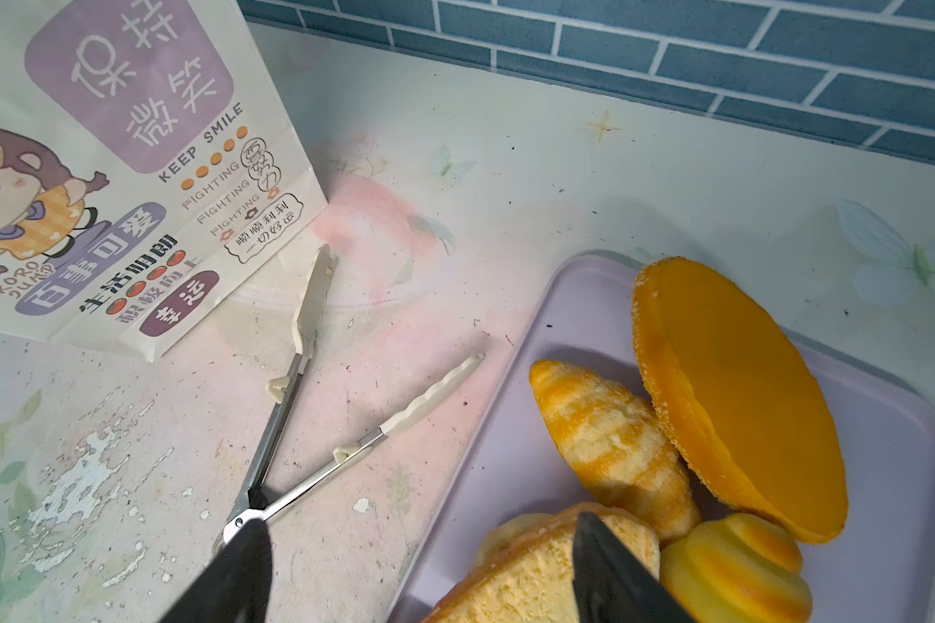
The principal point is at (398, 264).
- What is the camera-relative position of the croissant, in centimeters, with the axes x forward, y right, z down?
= [28.0, 12.4, 9.0]
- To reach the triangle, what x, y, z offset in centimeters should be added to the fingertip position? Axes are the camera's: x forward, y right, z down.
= [14.2, 5.6, 10.4]
